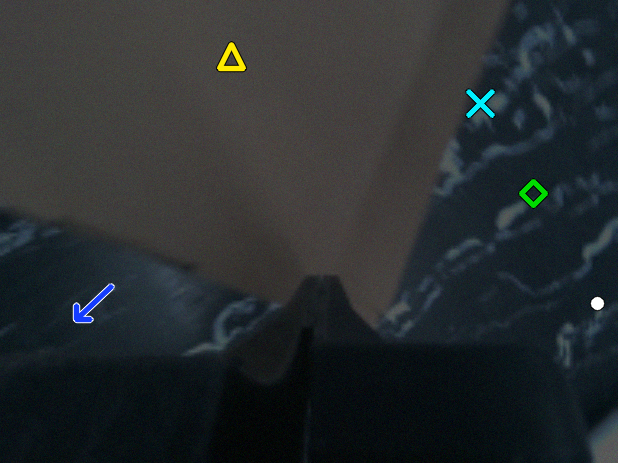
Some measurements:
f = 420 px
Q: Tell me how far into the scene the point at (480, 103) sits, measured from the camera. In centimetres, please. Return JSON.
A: {"estimate_cm": 26.4}
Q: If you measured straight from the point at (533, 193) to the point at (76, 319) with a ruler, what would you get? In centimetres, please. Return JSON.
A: {"estimate_cm": 29.6}
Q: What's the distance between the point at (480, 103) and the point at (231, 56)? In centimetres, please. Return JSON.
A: {"estimate_cm": 16.0}
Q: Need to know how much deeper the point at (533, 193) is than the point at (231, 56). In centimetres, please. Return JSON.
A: {"estimate_cm": 7.0}
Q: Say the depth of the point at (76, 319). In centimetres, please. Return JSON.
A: {"estimate_cm": 24.7}
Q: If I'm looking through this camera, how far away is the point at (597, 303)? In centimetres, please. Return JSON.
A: {"estimate_cm": 28.8}
